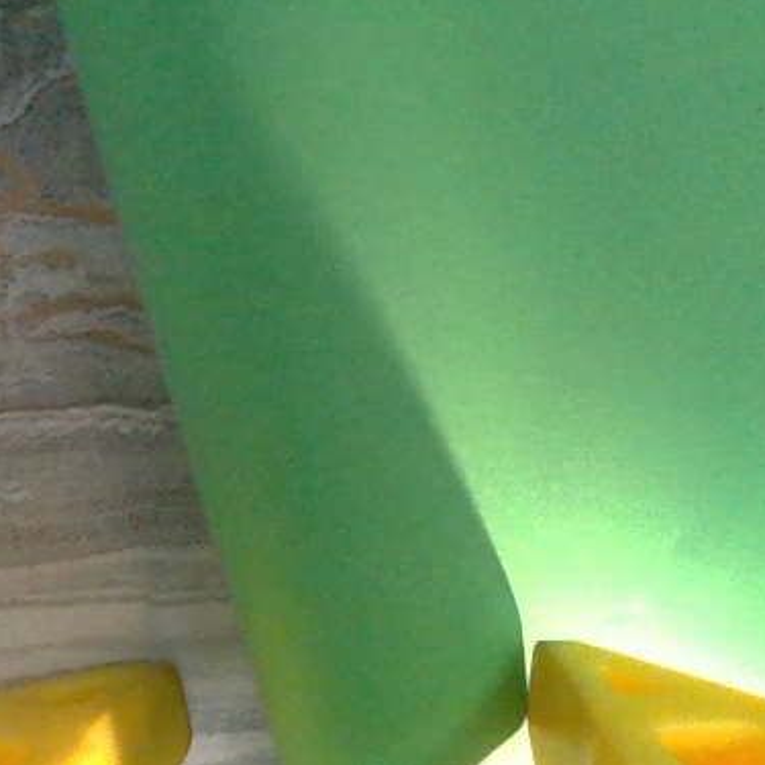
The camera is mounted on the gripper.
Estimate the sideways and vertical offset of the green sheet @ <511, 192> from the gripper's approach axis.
right: 0.7 in / up: 2.2 in
